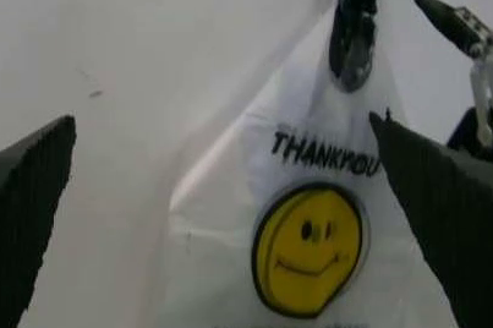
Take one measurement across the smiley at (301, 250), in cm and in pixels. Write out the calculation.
Real size ≈ 13.5 cm
Edges: (259, 296), (352, 197)
Apparent size = √((352 − 259)² + (296 − 197)²) = 136 px
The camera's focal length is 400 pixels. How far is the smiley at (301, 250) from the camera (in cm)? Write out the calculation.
Distance from the camera = focal length × real size / apparent size = 400 × 13.5 / 136 = 39.7 cm
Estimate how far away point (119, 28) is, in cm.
37.1
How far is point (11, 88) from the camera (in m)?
0.358
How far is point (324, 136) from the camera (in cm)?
40.8
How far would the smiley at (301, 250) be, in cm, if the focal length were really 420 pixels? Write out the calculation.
Distance from the camera = focal length × real size / apparent size = 420 × 13.5 / 136 = 41.7 cm
